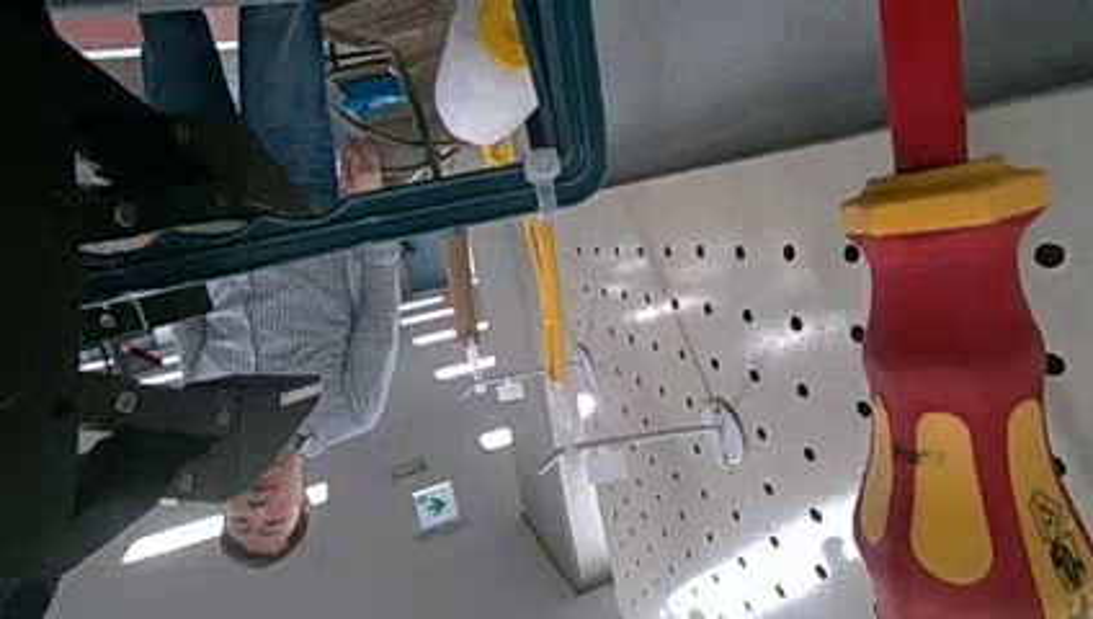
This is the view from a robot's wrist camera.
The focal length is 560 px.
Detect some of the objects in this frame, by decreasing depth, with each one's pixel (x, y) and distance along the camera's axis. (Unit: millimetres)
1. green exit sign: [436, 506], 3243 mm
2. metal pegboard hook: [583, 362], 451 mm
3. metal pegboard hook: [720, 424], 290 mm
4. white pegboard: [743, 284], 250 mm
5. dark green plastic frame: [560, 34], 130 mm
6. red and yellow screwdriver: [962, 511], 82 mm

